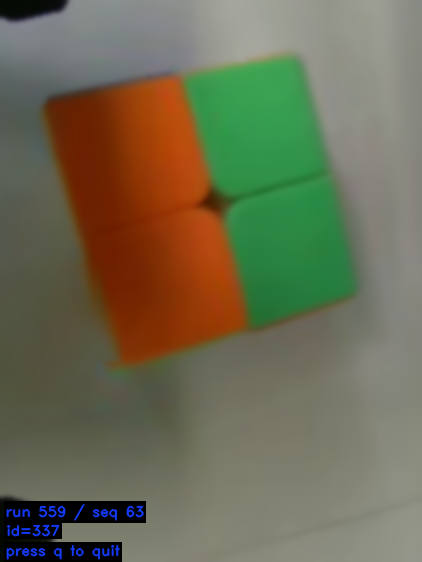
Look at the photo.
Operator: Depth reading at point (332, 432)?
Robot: approximately 16.9 cm
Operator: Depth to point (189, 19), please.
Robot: approximately 14.8 cm
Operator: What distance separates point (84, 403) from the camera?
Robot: approximately 15.1 cm
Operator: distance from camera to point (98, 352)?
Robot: approximately 15.1 cm
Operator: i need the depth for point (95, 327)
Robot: approximately 15.0 cm
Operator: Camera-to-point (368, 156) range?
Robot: approximately 16.5 cm
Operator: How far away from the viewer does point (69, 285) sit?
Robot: approximately 14.8 cm
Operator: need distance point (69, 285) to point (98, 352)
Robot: approximately 2.2 cm
